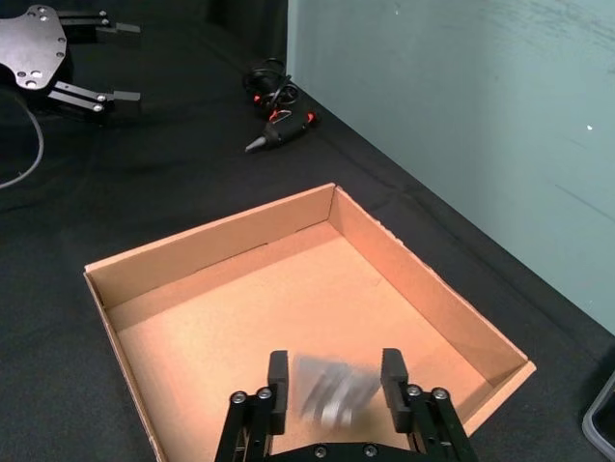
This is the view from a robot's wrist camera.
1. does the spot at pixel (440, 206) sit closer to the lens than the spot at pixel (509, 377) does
no
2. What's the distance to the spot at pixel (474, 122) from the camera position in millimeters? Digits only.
649
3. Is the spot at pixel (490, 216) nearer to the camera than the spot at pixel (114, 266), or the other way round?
spot at pixel (114, 266)
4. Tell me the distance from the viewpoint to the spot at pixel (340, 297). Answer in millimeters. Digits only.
297
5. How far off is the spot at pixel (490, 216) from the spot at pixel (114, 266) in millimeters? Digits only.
632
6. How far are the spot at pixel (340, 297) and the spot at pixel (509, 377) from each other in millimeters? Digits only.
124
